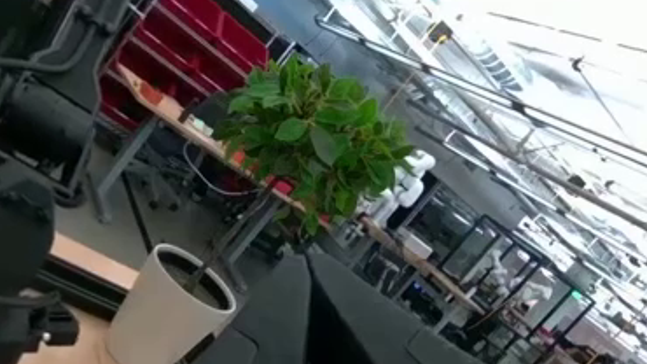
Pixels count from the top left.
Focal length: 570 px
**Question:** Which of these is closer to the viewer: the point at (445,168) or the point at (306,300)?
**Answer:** The point at (306,300)

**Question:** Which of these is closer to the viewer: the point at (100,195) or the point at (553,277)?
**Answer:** The point at (100,195)

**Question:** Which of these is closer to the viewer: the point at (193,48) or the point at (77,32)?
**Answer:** The point at (77,32)

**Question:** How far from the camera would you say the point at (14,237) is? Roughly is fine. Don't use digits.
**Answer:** Thirty-one centimetres

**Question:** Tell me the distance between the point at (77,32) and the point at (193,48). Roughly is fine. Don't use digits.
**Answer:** Three hundred forty centimetres

